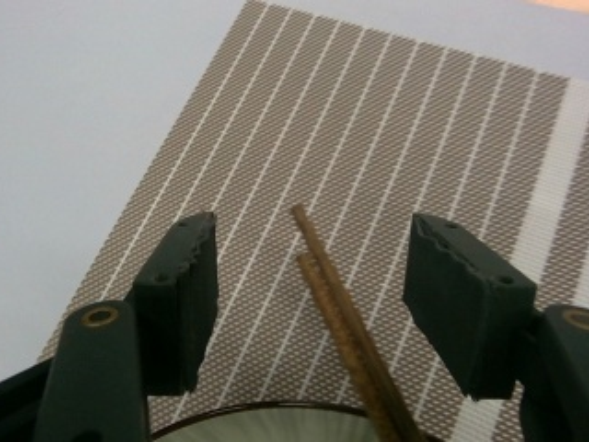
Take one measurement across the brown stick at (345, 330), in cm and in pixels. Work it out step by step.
Real size ≈ 1.1 cm
Edges: (334, 336), (361, 322)
Apparent size = √((361 - 334)² + (336 - 322)²) = 30 px
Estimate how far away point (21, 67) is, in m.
0.213
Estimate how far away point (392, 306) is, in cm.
14.6
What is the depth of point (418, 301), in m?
0.094
